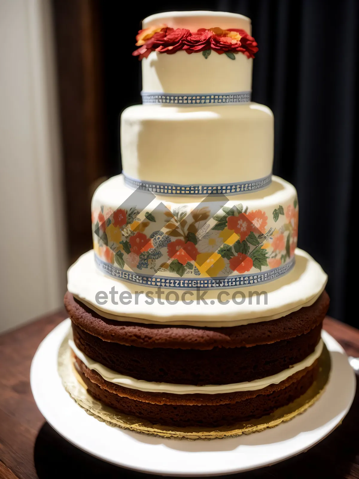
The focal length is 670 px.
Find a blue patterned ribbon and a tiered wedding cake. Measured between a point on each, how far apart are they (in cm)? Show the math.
Blue patterned ribbon: pixel (195, 281), depth: about 65.2 cm
Tiered wedding cake: pixel (197, 244), depth: about 64.5 cm
Offset across the image: about 3.7 cm
Depth offset = 65.2 - 64.5 = 0.7 cm
Distance = sqrt(offset across the image^2 + depth offset^2) = sqrt(3.7^2 + 0.7^2) = 3.8 cm
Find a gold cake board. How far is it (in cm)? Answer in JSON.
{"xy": [184, 432], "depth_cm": 65.3}
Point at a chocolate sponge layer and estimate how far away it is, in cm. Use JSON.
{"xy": [197, 333], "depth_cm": 62.4}
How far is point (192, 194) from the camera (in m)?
0.662
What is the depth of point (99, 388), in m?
0.693
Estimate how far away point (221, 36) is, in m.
0.660
